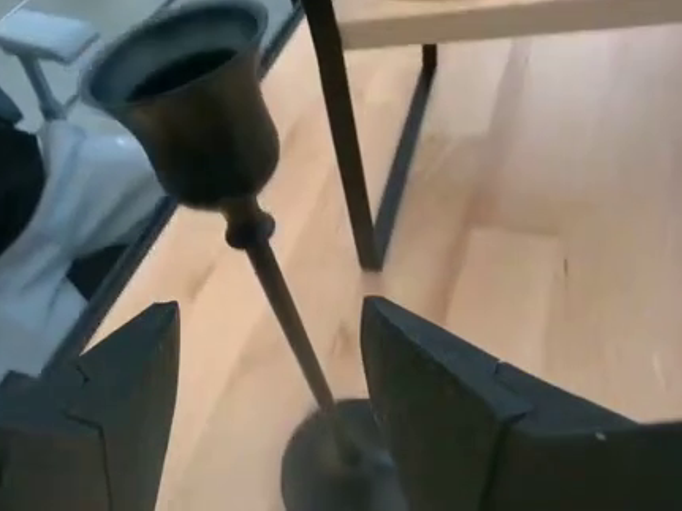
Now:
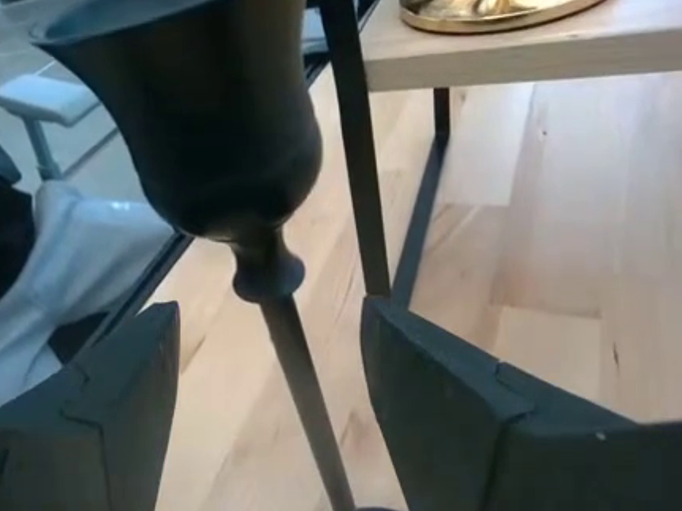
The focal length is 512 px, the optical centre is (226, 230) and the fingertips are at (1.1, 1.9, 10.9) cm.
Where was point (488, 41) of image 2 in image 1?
[450, 4]
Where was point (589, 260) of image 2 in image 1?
[553, 186]
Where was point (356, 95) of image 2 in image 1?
[332, 56]
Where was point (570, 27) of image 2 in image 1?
out of view
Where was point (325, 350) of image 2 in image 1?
[319, 272]
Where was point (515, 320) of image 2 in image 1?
[483, 241]
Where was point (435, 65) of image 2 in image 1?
[403, 27]
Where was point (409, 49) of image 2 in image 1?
[378, 12]
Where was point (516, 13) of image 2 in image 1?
out of view
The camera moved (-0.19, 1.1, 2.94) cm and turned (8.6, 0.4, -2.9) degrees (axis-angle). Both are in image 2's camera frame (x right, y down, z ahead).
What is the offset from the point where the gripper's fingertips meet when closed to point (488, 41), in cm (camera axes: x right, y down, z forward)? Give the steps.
Same point in image 1: (450, 4)
Lens distortion: small
Corrected for the turn = (450, 4) rotated by (-8.6, -0.4, 2.9) degrees = (443, 102)
Disparity in y = 102 - 41 = 61 px
Pixels from centre = 102 - 230 = -128 px
Depth = (focal length * move down - pixels from centre * move ahead) / disparity = (512 * 1.1 - (-128) * 2.94) / 61 = (563.2 - (-376.32)) / 61 = 939.52 / 61 = 15.4 cm
Right of the camera = (x - centre x) * depth / focal length = (488 - 226) * 15.4 / 512 = 7.9 cm
Down from the camera = (y - centre y) * depth / focal length = (41 - 230) * 15.4 / 512 = -5.7 cm
Offset = (right, down, depth) - fingertips = (7.9, -5.7, 15.4) - (1.1, 1.9, 10.9) = (6.8, -7.6, 4.5) cm
Between the fingers? no
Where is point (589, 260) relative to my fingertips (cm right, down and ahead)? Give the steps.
Same point in image 1: (553, 186)
Lens distortion: small
Corrected for the turn = (553, 186) rotated by (-8.6, -0.4, 2.9) degrees = (548, 279)
Disparity in x = 548 - 589 = -41 px
Pixels from centre = 548 - 226 = 322 px
Depth = (focal length * move right - pixels from centre * move ahead) / disparity = (512 * (-0.19) - 322 * 2.94) / (-41) = (-97.28 - 946.68) / (-41) = -1043.96 / (-41) = 25.5 cm
Right of the camera: about 18.4 cm
Down from the camera: about 1.5 cm
Offset = (right, down, depth) - fingertips = (18.4, 1.5, 25.5) - (1.1, 1.9, 10.9) = (17.3, -0.4, 14.6) cm
Between the fingers? no
